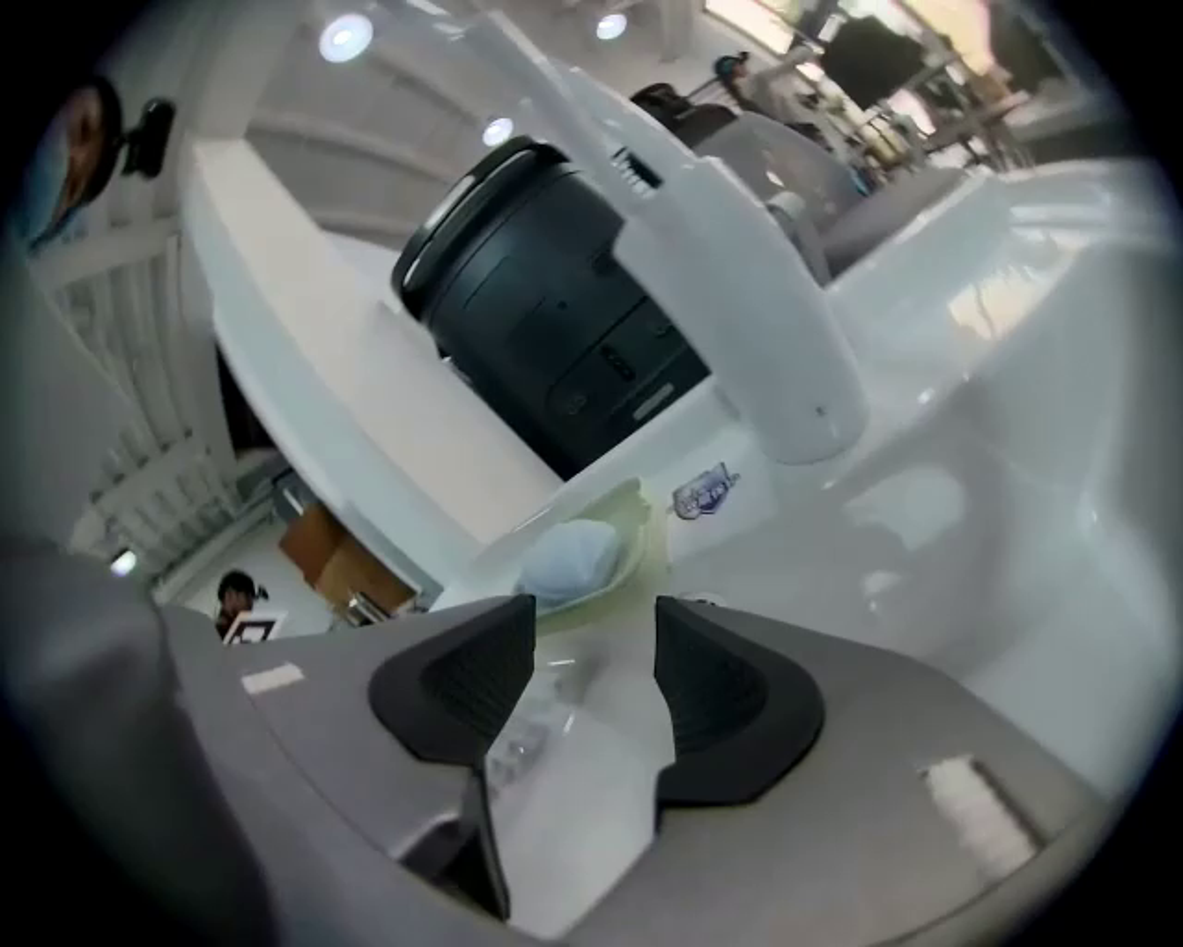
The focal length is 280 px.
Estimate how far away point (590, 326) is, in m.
0.495
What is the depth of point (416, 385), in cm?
42.1
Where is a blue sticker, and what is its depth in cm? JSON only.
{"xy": [707, 491], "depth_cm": 13.9}
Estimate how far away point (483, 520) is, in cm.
38.5
